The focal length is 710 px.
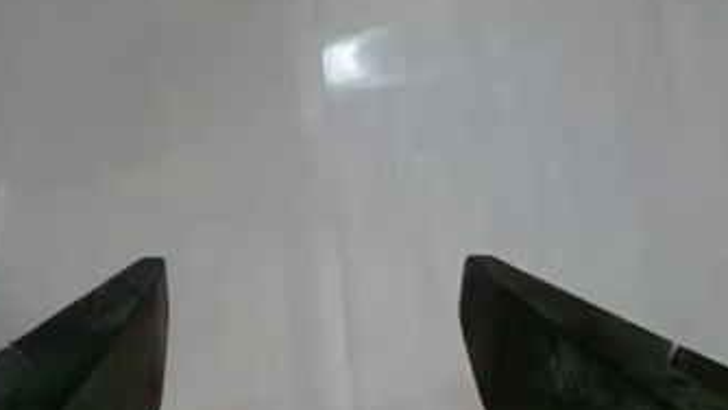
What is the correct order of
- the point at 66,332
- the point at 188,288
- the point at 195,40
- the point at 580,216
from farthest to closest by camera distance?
1. the point at 195,40
2. the point at 188,288
3. the point at 580,216
4. the point at 66,332

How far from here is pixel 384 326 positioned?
260 millimetres

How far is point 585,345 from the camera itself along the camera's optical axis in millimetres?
80

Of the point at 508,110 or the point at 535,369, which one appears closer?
the point at 535,369

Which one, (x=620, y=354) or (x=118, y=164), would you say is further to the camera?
(x=118, y=164)

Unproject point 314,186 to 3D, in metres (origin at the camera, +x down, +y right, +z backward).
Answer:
(-0.007, -0.020, -0.280)

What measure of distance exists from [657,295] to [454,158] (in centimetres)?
8.0

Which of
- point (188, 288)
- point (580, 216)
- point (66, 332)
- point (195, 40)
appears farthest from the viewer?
point (195, 40)

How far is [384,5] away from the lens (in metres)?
0.294

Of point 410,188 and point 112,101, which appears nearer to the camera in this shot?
point 410,188

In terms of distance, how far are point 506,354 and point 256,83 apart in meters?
0.225

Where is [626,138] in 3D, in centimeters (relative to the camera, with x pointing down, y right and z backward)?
(-2.3, 8.8, -25.7)

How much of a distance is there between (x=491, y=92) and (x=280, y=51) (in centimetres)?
9.0

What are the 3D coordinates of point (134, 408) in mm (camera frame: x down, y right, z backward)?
(25, -28, -84)

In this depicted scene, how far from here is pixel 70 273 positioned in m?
0.296

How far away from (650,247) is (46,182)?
0.819 ft

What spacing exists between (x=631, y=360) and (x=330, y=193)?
20.6 cm

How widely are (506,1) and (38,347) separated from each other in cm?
24.7

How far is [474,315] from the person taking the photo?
10.7 centimetres

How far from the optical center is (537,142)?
26.4cm

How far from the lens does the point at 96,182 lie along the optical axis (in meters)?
0.306

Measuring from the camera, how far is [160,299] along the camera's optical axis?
0.307 feet

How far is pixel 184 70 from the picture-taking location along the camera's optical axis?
0.310 meters
